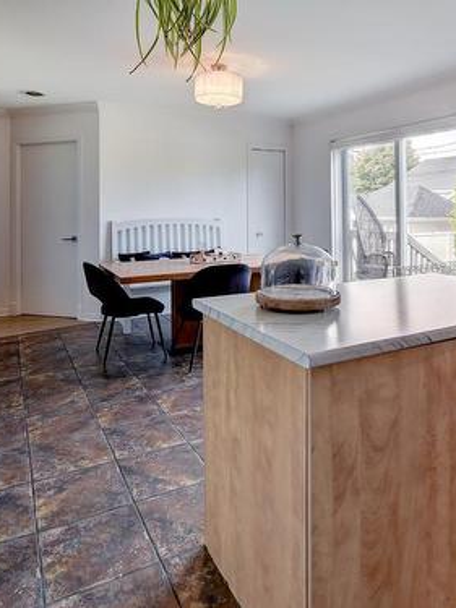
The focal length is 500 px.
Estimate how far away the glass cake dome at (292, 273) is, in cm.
181.2
